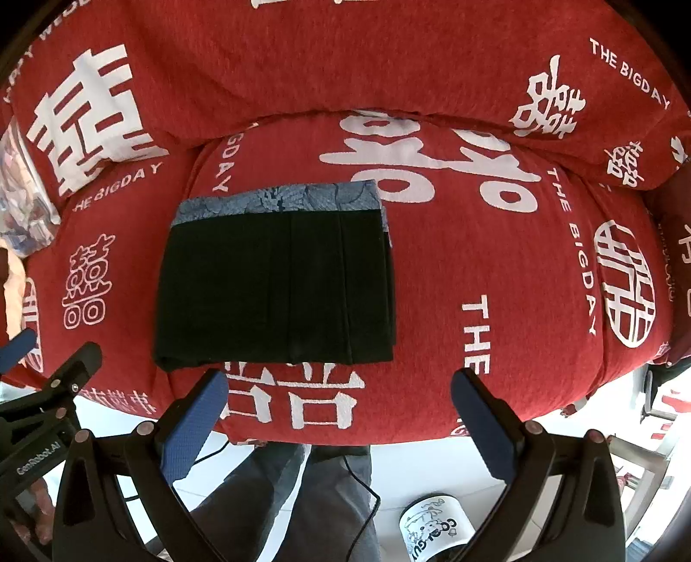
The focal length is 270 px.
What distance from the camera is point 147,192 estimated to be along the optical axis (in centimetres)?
38.8

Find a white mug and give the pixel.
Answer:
[435, 530]

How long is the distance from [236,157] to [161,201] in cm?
16.7

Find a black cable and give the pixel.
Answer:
(363, 488)

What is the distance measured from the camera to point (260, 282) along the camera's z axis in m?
0.272

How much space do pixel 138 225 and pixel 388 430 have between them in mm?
547

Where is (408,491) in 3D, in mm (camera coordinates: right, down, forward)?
(246, 720, 749)

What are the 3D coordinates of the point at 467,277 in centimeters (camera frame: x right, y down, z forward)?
(17.3, -2.3, 33.4)

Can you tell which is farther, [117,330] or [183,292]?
[117,330]

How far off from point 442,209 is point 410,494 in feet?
3.116

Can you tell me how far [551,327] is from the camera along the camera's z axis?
12.72 inches

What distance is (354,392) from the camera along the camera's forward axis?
0.326m

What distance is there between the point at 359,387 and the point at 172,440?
28.2 centimetres

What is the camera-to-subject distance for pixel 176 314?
27.0cm

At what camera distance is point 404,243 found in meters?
0.344

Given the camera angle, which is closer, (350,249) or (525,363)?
(350,249)

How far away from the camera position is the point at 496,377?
320 mm

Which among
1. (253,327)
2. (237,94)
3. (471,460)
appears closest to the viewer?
(253,327)

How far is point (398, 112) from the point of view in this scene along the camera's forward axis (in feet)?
1.234
